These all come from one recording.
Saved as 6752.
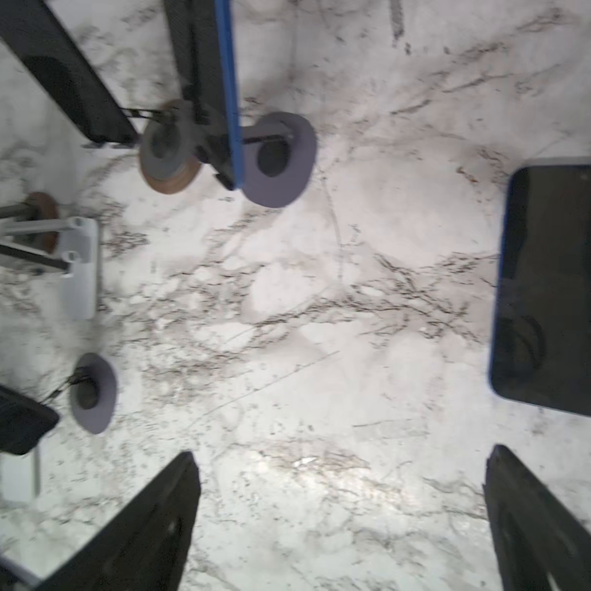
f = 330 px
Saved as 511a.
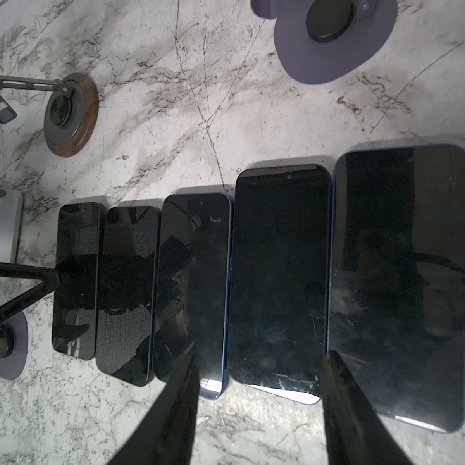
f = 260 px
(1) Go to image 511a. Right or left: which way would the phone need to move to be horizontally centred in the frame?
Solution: left
